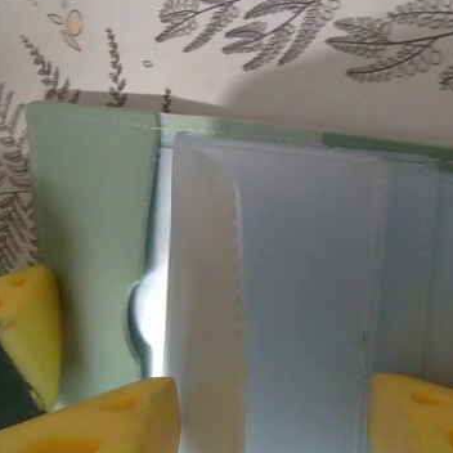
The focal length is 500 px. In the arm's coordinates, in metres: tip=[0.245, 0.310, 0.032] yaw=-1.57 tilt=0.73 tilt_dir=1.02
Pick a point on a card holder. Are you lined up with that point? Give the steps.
Card holder: pixel (328, 268)
Where the gripper would land, going straight down: (299, 382)
Offset right in the image: about 0.007 m
Offset up in the image: about 0.024 m
Image right, in the arm's axes = (cos(yaw), sin(yaw)) = (cos(-1.57), sin(-1.57)) = (0.001, -1.000)
Image up, in the arm's axes = (-sin(yaw), cos(yaw)) = (1.000, 0.001)
Move = offset right * image right + offset up * image up = 0.007 * (0.001, -1.000) + 0.024 * (1.000, 0.001) = (0.024, -0.007) m
Goal = tip + move = (0.245, 0.310) + (0.024, -0.007) = (0.269, 0.303) m
Length of the move = sqrt(0.024^2 + (-0.007)^2) = 0.025 m
Lined up (within 0.02 m)? 0.025 >= 0.02, so no
